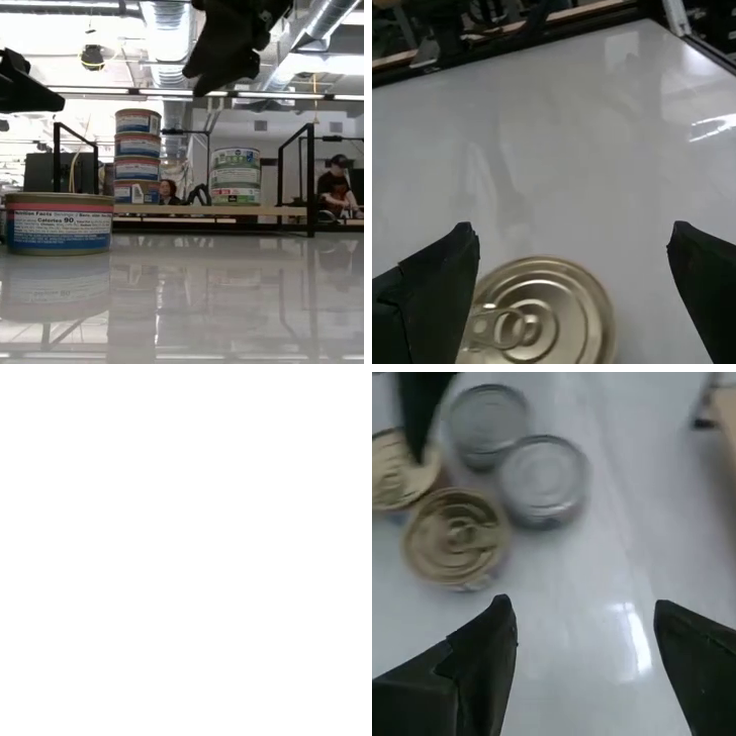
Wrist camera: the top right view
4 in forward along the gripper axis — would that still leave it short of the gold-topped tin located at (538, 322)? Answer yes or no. No.
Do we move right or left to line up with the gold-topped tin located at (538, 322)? Left, that's it.
